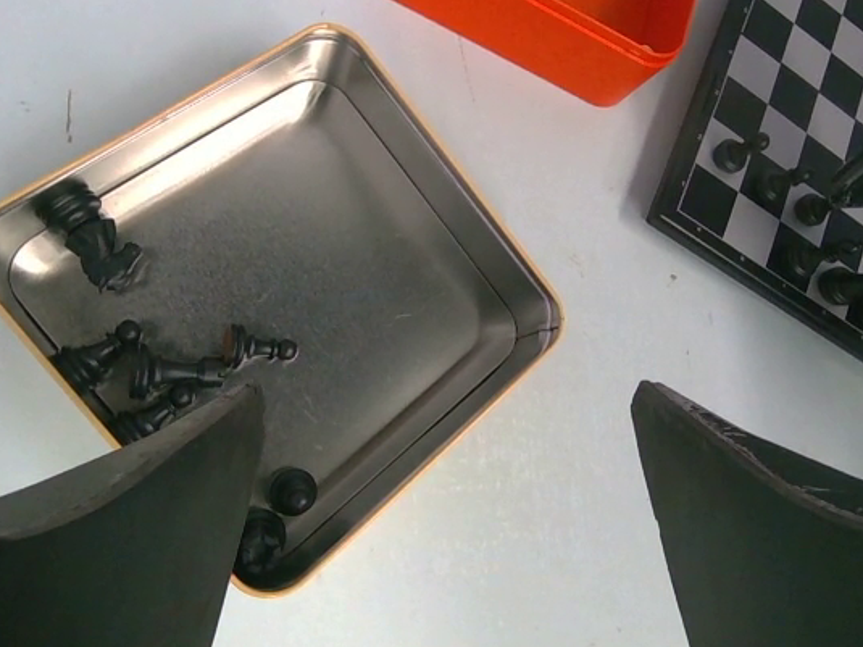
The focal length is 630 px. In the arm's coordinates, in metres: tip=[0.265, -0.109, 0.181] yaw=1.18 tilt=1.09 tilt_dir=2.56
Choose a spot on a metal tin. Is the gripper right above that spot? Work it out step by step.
Metal tin: at (294, 205)
Spot straight below the gripper: (335, 401)
Offset right in the picture ≈ -0.023 m
Offset up in the picture ≈ 0.096 m
Picture right, in the arm's axes = (cos(yaw), sin(yaw)) = (cos(1.18), sin(1.18)) = (0.381, 0.925)
Picture up, in the arm's axes = (-sin(yaw), cos(yaw)) = (-0.925, 0.381)
Move = offset right × picture right + offset up × picture up = -0.023 × (0.381, 0.925) + 0.096 × (-0.925, 0.381) = (-0.098, 0.015) m
Target = tip + move = (0.265, -0.109) + (-0.098, 0.015) = (0.167, -0.094) m
Length of the move = √((-0.098)² + 0.015²) = 0.099 m
Lined up (within 0.02 m)? 0.099 ≥ 0.02, so no
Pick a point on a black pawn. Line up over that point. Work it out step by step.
Black pawn: at (89, 363)
Spot straight below the gripper: (335, 401)
Offset right in the picture ≈ -0.104 m
Offset up in the picture ≈ 0.014 m
Picture right, in the arm's axes = (cos(yaw), sin(yaw)) = (cos(1.18), sin(1.18)) = (0.381, 0.925)
Picture up, in the arm's axes = (-sin(yaw), cos(yaw)) = (-0.925, 0.381)
Move = offset right × picture right + offset up × picture up = -0.104 × (0.381, 0.925) + 0.014 × (-0.925, 0.381) = (-0.053, -0.091) m
Target = tip + move = (0.265, -0.109) + (-0.053, -0.091) = (0.212, -0.200) m
Length of the move = √((-0.053)² + (-0.091)²) = 0.105 m
Already lined up (within 0.02 m)? 0.105 ≥ 0.02, so no
